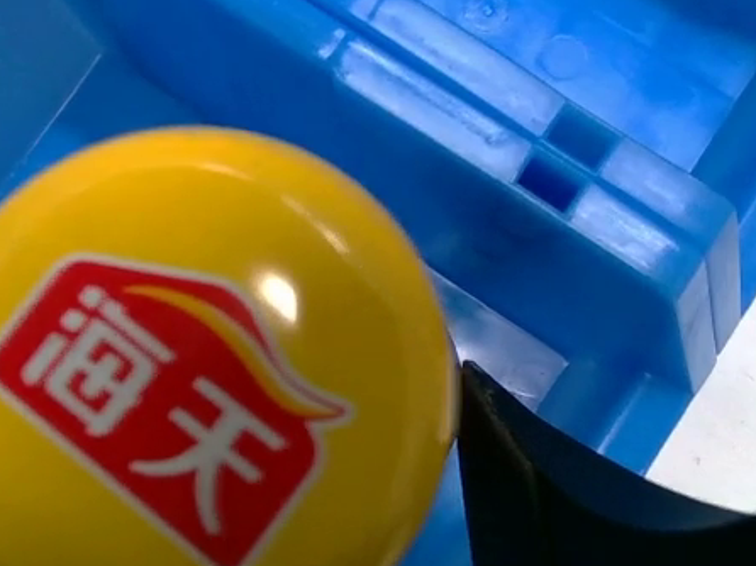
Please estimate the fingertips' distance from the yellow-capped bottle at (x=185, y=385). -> 8.0 centimeters
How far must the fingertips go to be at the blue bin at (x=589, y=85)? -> 15.8 centimeters
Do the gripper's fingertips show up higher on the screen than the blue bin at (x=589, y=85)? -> no
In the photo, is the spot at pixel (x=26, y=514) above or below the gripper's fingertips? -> below
